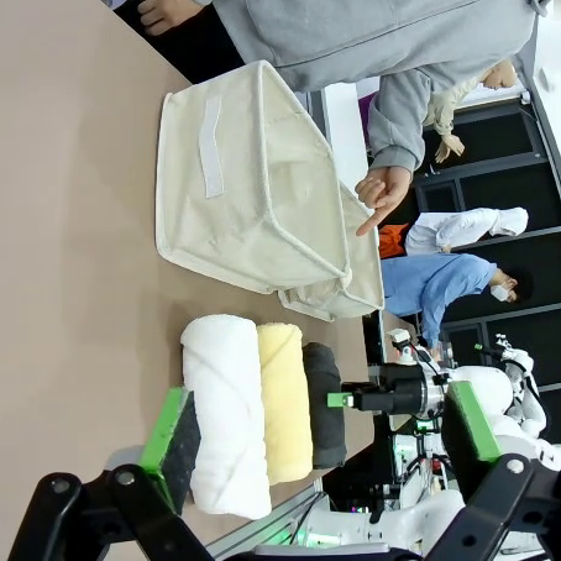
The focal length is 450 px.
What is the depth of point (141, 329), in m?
0.415
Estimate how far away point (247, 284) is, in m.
0.622
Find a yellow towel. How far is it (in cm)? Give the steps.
Location: (286, 400)
Edge pixels: (280, 324), (291, 481)
Span in pixels = sqrt((291 - 280)^2 + (481 - 324)^2) = 157 px
True span ≈ 20.8 cm
Distance from the camera = focal length * true span / span in pixels = 450 * 20.8 / 157 = 59.6 cm
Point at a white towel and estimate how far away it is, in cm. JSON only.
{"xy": [220, 344], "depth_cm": 44.1}
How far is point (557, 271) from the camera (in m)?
3.742
